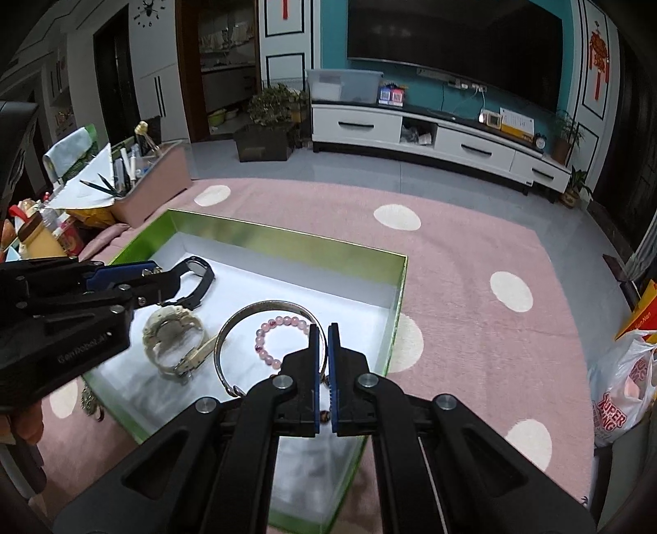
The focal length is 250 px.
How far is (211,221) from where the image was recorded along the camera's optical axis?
24.7 centimetres

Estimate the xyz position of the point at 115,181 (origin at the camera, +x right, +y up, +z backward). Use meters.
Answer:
(-0.413, 0.168, -0.347)

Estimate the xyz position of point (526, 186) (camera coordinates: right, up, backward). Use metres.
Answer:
(1.522, 0.606, -1.392)

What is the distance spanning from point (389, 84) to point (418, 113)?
1.028 feet

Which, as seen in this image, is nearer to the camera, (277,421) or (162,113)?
(277,421)

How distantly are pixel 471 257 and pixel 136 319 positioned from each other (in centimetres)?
43.3

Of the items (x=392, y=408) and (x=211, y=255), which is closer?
(x=392, y=408)

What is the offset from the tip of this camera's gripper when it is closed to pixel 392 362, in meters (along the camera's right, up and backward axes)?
(0.059, -0.049, -0.080)

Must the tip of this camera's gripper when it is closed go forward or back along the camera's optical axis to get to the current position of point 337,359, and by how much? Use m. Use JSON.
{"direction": "back", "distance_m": 0.033}

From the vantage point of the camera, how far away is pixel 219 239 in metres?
0.26

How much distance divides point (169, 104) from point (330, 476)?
118.30 inches

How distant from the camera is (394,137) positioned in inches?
58.33

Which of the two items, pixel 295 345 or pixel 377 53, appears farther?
pixel 377 53

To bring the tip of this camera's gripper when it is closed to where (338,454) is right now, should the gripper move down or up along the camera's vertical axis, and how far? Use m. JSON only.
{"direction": "down", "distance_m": 0.104}

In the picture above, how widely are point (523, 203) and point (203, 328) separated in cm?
196.3

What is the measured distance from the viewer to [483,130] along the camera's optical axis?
1243 mm

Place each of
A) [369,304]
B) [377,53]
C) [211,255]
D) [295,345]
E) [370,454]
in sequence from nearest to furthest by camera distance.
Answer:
[370,454] → [295,345] → [369,304] → [211,255] → [377,53]

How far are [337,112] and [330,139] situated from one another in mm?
211

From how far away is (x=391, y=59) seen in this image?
1.27 metres

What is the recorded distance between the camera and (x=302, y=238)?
22.1 cm

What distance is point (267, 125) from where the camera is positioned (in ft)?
5.24

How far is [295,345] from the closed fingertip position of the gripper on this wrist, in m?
0.10

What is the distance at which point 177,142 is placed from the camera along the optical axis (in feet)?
1.28

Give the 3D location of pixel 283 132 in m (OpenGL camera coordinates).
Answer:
(-0.272, 0.876, -1.478)

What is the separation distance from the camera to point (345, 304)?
253mm

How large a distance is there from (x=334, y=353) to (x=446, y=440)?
58 mm

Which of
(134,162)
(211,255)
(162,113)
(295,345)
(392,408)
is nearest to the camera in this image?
(392,408)
